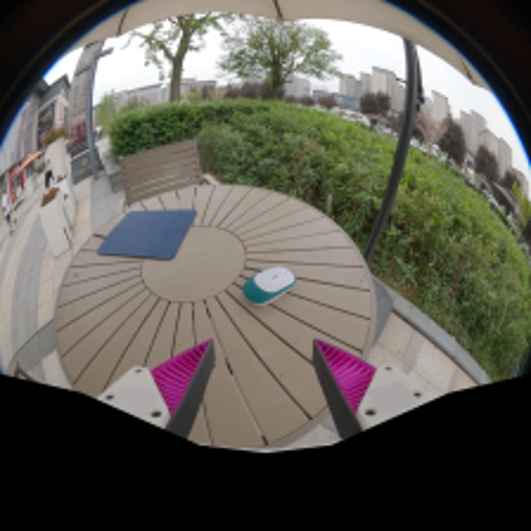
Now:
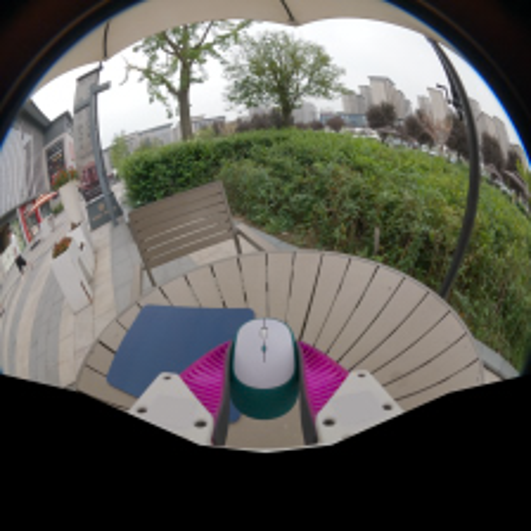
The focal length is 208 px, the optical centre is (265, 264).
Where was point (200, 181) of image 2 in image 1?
[179, 140]
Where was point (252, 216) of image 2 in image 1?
[222, 175]
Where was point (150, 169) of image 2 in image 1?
[136, 127]
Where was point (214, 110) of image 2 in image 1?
[206, 75]
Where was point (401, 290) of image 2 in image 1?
[301, 213]
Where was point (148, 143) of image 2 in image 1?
[135, 102]
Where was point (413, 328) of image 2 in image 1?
[300, 232]
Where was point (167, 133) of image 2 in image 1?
[155, 93]
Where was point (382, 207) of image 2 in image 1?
[338, 177]
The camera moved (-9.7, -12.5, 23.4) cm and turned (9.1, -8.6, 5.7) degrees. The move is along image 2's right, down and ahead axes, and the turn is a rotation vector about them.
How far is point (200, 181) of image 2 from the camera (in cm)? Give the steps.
Match in image 1: (179, 140)
Lens distortion: too large to triangulate
Depth by eye ≈ 296.2 cm
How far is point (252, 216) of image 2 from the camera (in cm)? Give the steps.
Match in image 1: (222, 175)
Lens distortion: too large to triangulate
Depth by eye ≈ 235.6 cm
